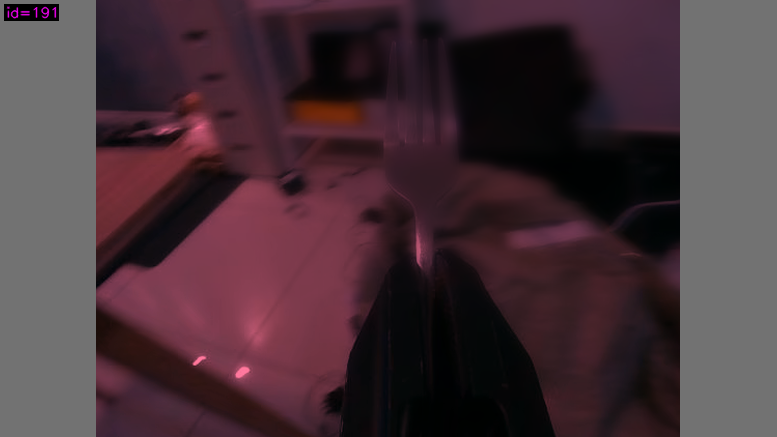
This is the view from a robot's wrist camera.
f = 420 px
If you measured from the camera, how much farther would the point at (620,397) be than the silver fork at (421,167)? 0.322 metres
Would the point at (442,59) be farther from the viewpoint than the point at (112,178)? no
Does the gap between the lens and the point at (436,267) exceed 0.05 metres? yes
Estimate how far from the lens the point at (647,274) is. 0.493 metres
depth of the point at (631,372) 0.452 metres
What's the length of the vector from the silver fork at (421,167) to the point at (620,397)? 0.446 metres
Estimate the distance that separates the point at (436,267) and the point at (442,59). 0.081 metres
